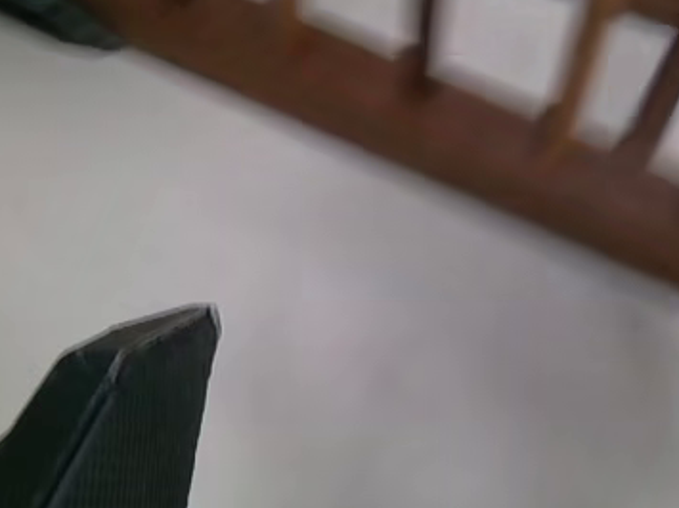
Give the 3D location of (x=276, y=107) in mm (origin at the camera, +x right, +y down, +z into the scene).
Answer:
(-17, -41, 216)

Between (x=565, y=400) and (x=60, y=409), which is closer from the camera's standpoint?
(x=60, y=409)

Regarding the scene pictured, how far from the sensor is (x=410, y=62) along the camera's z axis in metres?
0.21

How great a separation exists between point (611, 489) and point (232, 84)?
147mm

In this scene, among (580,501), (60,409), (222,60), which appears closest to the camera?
(60,409)

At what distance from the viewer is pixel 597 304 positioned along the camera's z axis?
18.1 centimetres

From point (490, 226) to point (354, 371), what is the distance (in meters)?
0.05

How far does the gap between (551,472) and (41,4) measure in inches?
7.42

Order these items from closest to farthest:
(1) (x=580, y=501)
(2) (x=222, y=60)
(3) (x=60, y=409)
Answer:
1. (3) (x=60, y=409)
2. (1) (x=580, y=501)
3. (2) (x=222, y=60)

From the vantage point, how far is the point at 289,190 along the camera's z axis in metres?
0.20

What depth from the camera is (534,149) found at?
0.19 meters

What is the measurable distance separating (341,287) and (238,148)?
0.172 feet

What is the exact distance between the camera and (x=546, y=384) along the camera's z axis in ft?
0.56

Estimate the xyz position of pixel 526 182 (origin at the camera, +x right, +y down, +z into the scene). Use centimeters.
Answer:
(4.7, -1.8, 18.7)

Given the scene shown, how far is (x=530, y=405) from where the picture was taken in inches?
6.54

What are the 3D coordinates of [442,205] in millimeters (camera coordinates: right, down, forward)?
(27, -13, 198)

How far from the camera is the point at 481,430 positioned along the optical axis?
16.3cm

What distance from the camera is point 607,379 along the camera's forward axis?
0.17 meters

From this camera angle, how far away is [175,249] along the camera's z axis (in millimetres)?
190

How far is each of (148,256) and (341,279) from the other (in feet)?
0.15

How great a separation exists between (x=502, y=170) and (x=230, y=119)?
0.254 ft

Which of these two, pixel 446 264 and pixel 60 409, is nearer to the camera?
pixel 60 409

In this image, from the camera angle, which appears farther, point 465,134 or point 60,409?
point 465,134
